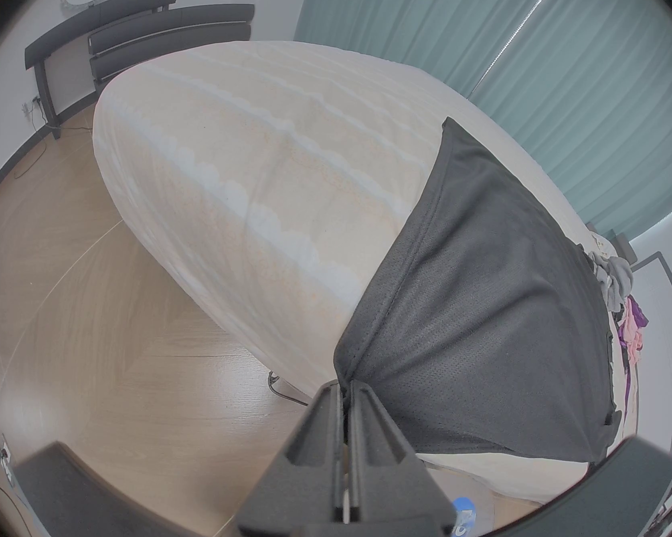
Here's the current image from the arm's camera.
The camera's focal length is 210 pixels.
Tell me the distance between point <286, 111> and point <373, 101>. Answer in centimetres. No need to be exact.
15
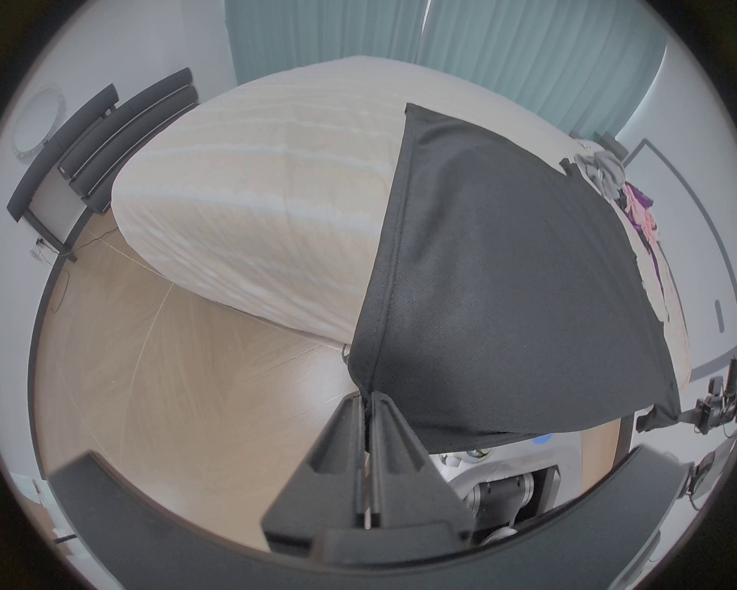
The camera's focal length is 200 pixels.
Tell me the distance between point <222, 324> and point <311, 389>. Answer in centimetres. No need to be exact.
33
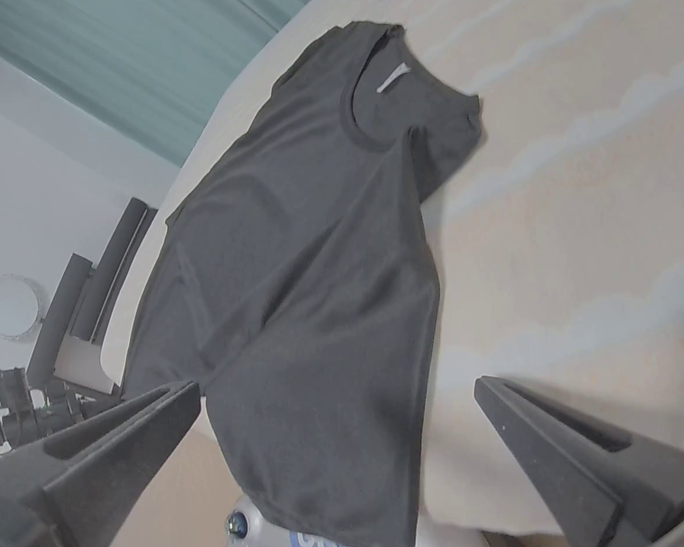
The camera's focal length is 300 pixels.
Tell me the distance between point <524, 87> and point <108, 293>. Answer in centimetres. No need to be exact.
254
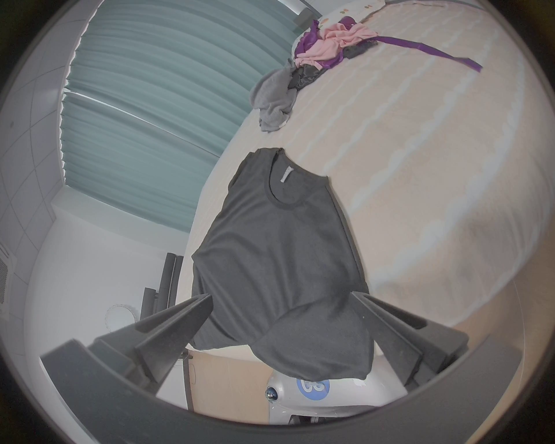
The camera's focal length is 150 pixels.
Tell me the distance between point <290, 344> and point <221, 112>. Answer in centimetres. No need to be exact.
183
